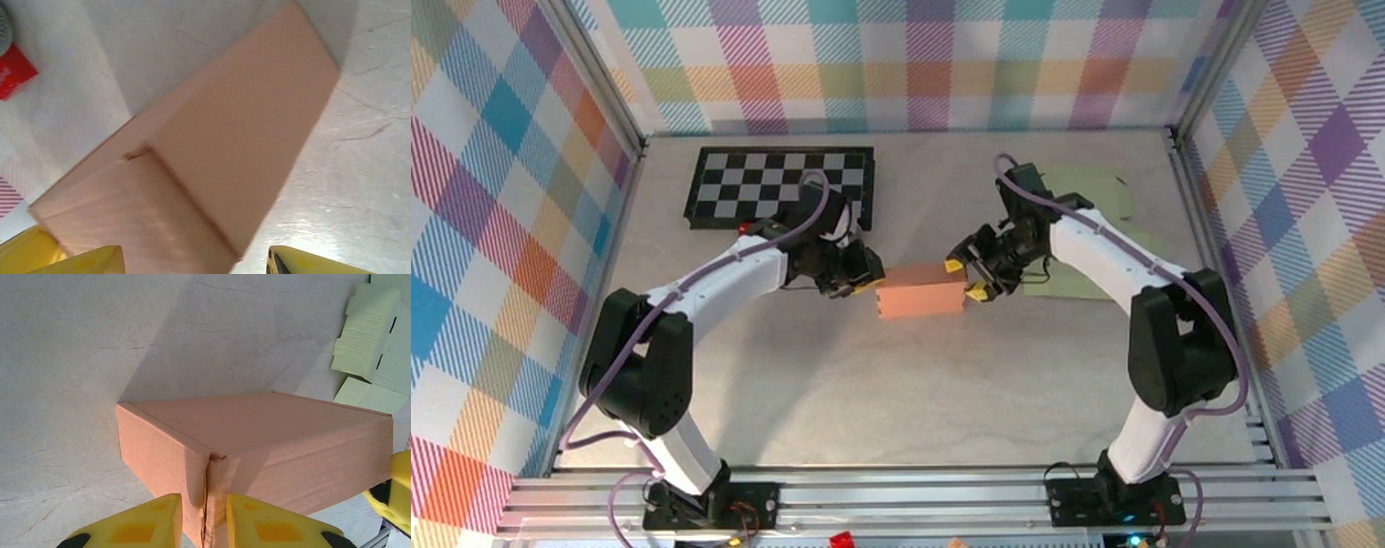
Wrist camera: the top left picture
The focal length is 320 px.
distance, fingertips to the box at x=202, y=166 = 0.031 metres
